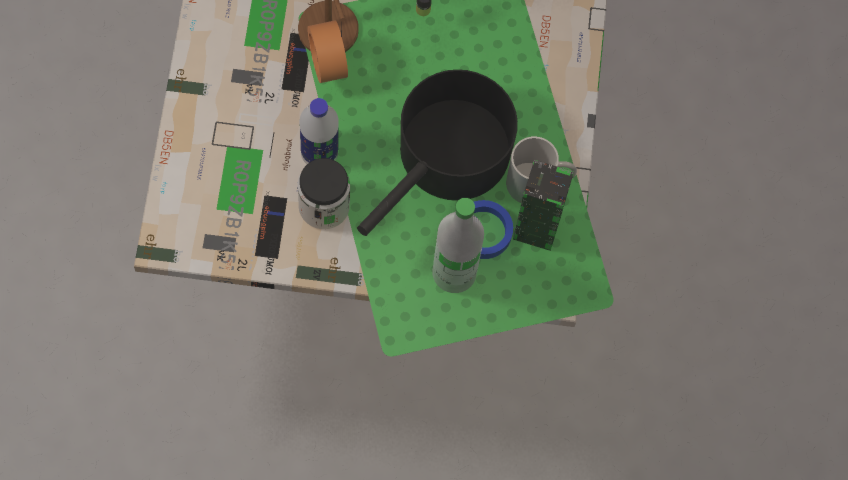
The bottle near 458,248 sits 3.23 m from the camera.
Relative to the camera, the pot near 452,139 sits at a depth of 3.51 m.
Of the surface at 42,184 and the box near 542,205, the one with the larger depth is the surface at 42,184.
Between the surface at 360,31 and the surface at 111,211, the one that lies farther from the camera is the surface at 111,211.
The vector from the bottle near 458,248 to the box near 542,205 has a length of 0.16 m.
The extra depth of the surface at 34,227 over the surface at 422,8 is 0.64 m.
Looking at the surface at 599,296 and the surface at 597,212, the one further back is the surface at 597,212.
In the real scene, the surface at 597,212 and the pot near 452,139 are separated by 0.75 m, point to point.
